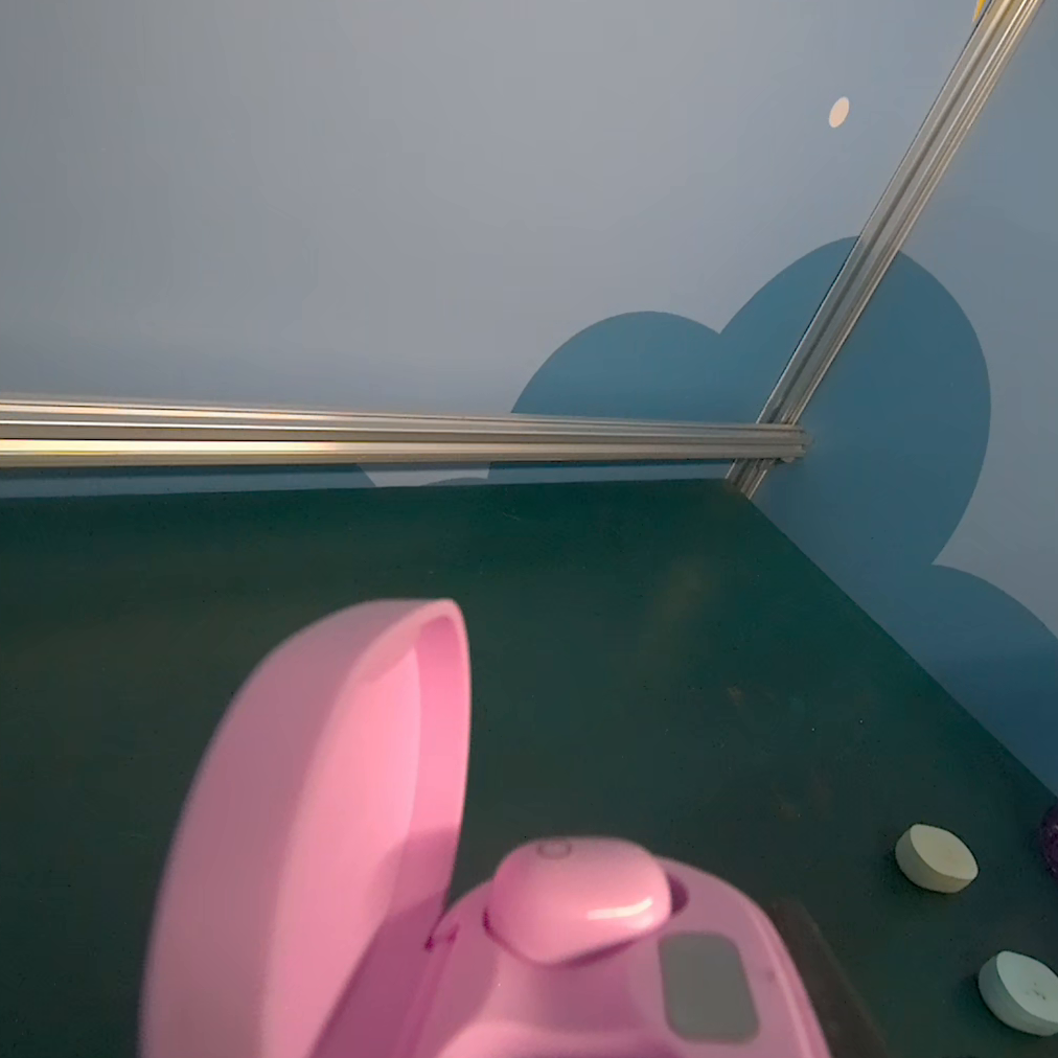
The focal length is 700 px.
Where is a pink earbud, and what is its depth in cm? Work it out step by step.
Location: (614, 894)
Edge pixels: (556, 838), (594, 952)
Span in the image = sqrt((594 - 556)**2 + (952 - 838)**2) = 120 px
Real span ~ 1.4 cm
Depth = focal length * real span / span in the image = 700 * 1.4 / 120 = 8.2 cm
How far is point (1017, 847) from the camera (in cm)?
61.6
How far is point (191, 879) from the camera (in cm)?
7.2
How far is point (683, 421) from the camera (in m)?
0.784
